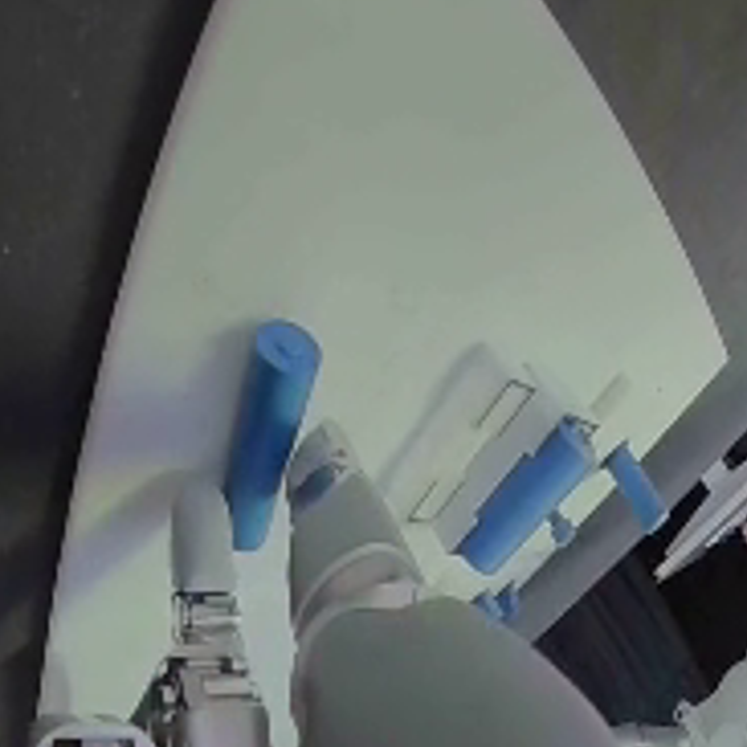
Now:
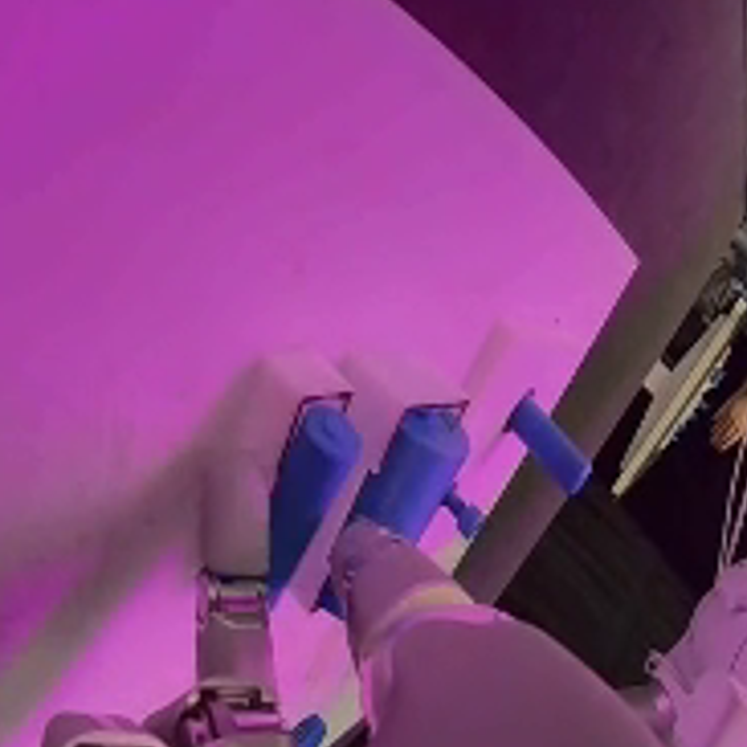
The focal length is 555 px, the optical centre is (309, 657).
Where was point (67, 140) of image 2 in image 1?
[449, 148]
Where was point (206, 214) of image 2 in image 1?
[493, 228]
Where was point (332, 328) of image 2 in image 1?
[526, 336]
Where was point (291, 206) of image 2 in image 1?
[534, 242]
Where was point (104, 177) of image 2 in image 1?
[456, 180]
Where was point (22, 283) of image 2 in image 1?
[393, 222]
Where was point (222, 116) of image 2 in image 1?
[522, 170]
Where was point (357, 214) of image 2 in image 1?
[565, 261]
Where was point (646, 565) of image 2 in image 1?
[673, 658]
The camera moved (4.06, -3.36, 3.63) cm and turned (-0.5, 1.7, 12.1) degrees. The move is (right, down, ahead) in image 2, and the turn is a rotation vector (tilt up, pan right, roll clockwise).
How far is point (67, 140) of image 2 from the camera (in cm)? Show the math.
Same point in image 1: (449, 148)
Lens distortion: too large to triangulate
Depth ~ 5.9 cm
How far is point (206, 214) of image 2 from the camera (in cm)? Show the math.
Same point in image 1: (493, 228)
Lens distortion: too large to triangulate
Depth ~ 8.2 cm
